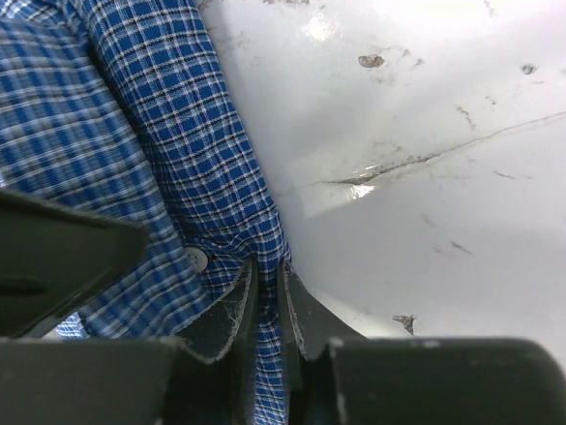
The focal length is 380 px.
nearest to cam (the point at column 461, row 210|the point at column 264, row 375): the point at column 461, row 210
farther from camera (the point at column 349, row 228 vs the point at column 334, row 11): the point at column 349, row 228
3D distance between the point at column 32, row 331 and the point at column 223, row 133: 84 millimeters
the point at column 291, row 294 depth estimate: 113 millimeters
the point at column 349, row 228 / the point at column 291, row 294 distance: 32 millimeters
the point at column 32, row 331 camera range: 97 millimeters
